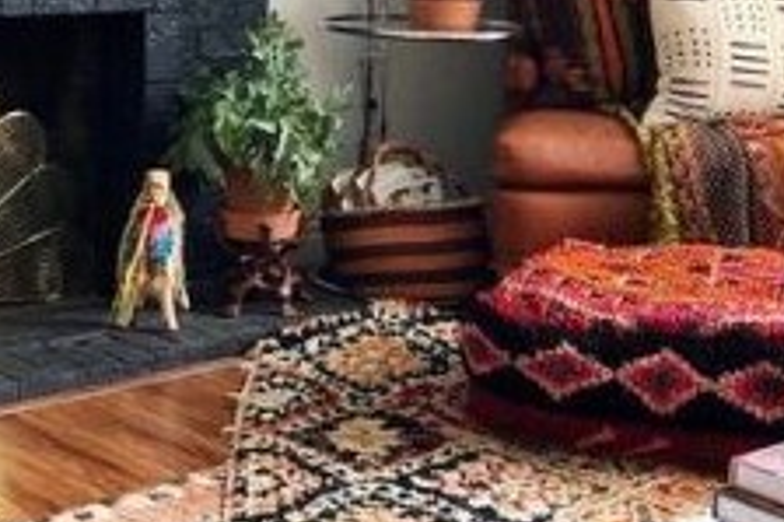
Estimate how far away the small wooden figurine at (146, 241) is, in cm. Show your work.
Opposite edges: (151, 169), (131, 326)
Physical size ~ 33.1 cm
Apparent size = sqrt((151 - 131)**2 + (326 - 169)**2) = 158 px
Focal length ~ 1790 px
Depth = focal length * physical size / apparent size = 1790 * 33.1 / 158 = 375.0 cm
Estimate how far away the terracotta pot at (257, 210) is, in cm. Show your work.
Opposite edges: (219, 210), (304, 210)
Physical size ~ 18.5 cm
Apparent size = 304 - 219 = 85 px
Depth = focal length * physical size / apparent size = 1790 * 18.5 / 85 = 389.6 cm
